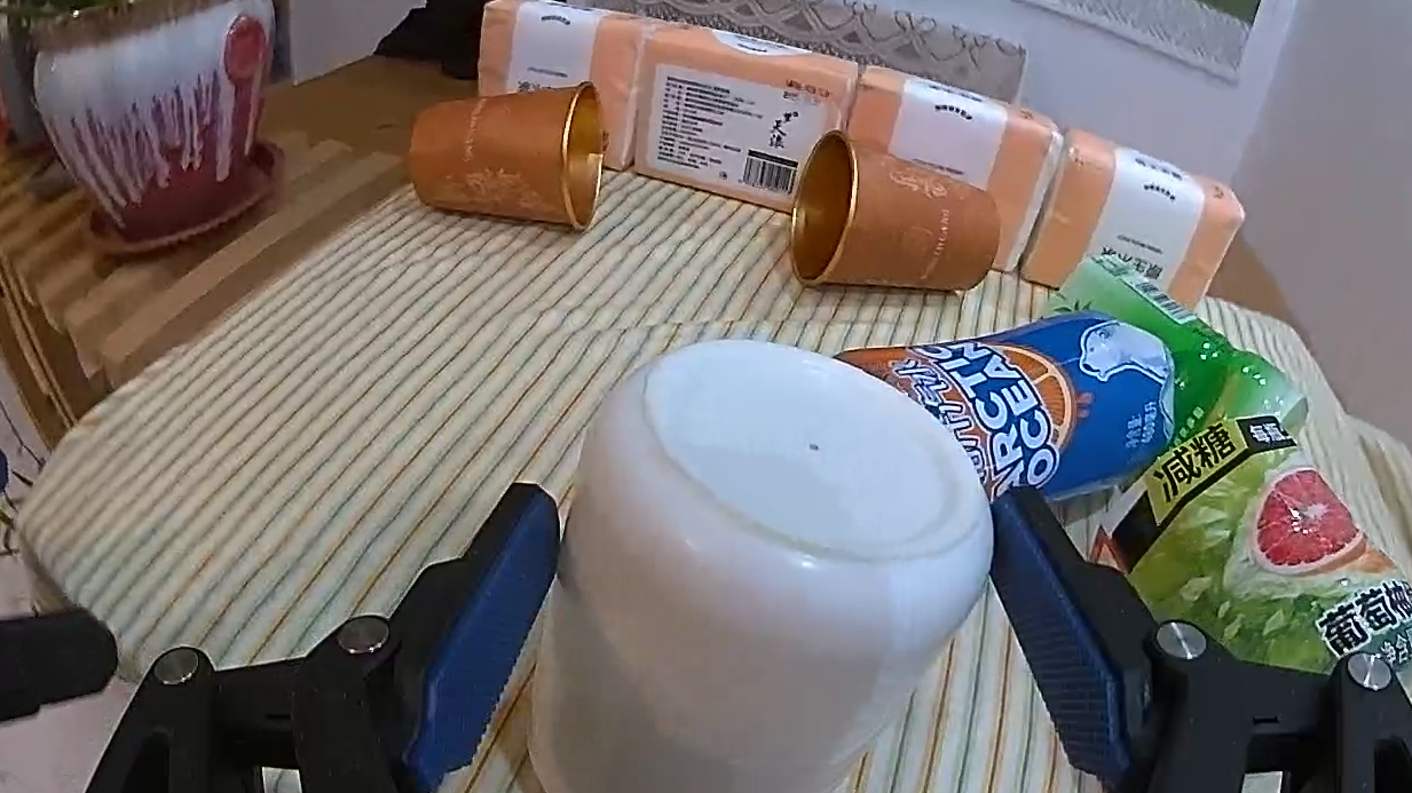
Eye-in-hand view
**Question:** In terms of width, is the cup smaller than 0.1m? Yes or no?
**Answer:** yes

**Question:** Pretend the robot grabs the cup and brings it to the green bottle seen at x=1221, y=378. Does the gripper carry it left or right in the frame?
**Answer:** right

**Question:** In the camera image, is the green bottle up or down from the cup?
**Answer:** down

